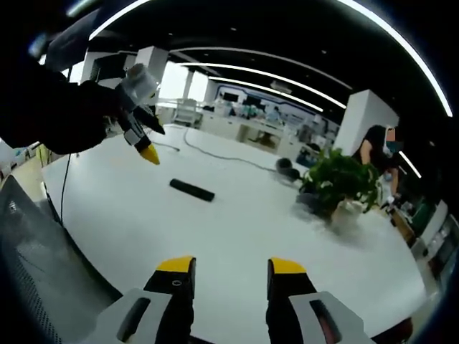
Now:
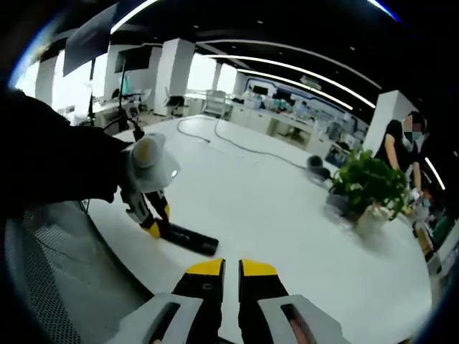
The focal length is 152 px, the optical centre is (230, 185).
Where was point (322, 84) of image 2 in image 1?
[292, 88]
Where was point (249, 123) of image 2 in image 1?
[219, 130]
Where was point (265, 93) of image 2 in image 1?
[235, 100]
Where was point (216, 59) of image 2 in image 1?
[188, 67]
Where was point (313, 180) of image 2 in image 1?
[283, 182]
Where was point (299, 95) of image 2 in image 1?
[269, 100]
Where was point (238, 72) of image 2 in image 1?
[209, 80]
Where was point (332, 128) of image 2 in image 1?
[302, 131]
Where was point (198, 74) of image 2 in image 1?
[170, 83]
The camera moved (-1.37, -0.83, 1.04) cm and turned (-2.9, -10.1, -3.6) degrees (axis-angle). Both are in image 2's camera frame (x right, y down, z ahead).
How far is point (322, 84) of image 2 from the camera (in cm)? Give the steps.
Same point in image 1: (292, 88)
Lens distortion: too large to triangulate
Estimated depth ≈ 342.9 cm
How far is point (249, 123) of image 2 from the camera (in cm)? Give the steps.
Same point in image 1: (219, 130)
Lens distortion: too large to triangulate
Estimated depth ≈ 265.1 cm
